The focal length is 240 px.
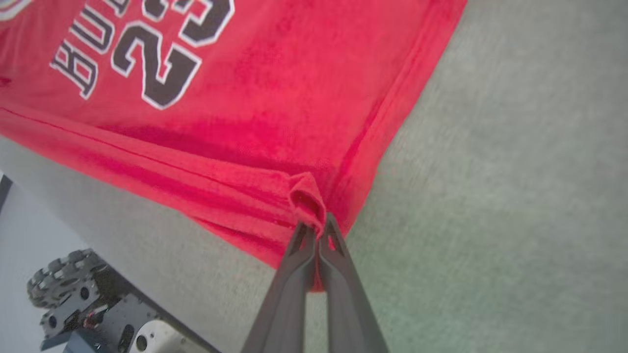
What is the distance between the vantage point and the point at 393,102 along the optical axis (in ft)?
0.413

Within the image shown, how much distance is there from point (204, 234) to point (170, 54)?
12.6 centimetres

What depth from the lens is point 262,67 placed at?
0.490ft

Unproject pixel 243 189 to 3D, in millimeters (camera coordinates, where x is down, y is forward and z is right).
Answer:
(8, 140, -40)

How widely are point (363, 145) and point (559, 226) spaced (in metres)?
0.097

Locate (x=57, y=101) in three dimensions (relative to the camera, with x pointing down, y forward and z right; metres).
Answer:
(-0.062, 0.193, -0.214)

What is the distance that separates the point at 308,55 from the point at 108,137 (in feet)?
0.494

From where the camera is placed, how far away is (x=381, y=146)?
127 millimetres

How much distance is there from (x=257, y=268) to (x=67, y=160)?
175 mm

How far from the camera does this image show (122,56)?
0.583ft

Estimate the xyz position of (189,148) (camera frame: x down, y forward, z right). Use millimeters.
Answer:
(-18, 159, -81)

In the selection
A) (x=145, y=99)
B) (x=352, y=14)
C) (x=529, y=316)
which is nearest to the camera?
(x=529, y=316)

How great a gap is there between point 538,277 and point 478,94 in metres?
0.091

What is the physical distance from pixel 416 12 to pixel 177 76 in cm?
15.4

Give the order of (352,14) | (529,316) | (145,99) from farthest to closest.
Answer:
(145,99) > (352,14) > (529,316)

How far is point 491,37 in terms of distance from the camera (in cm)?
12.2

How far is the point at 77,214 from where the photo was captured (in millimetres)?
199

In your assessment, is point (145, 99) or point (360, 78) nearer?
point (360, 78)

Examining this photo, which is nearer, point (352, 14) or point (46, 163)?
point (352, 14)

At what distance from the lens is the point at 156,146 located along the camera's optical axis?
0.157 meters

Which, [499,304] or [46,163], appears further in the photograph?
[46,163]

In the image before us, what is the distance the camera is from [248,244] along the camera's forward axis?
14.0cm

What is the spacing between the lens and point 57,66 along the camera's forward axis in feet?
0.654
